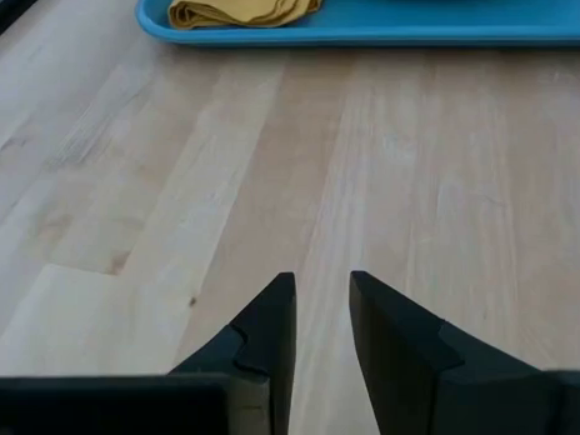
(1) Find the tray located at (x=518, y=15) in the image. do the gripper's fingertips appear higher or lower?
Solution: The gripper's fingertips are lower in the image.
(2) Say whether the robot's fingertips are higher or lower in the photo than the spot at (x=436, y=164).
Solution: In the photo, the robot's fingertips appear lower than the spot at (x=436, y=164).
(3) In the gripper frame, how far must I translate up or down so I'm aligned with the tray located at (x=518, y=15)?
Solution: 90 mm up relative to the gripper axis.
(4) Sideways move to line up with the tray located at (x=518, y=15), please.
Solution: That's 152 mm right.
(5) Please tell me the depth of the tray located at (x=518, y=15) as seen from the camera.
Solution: It's about 276 mm away.
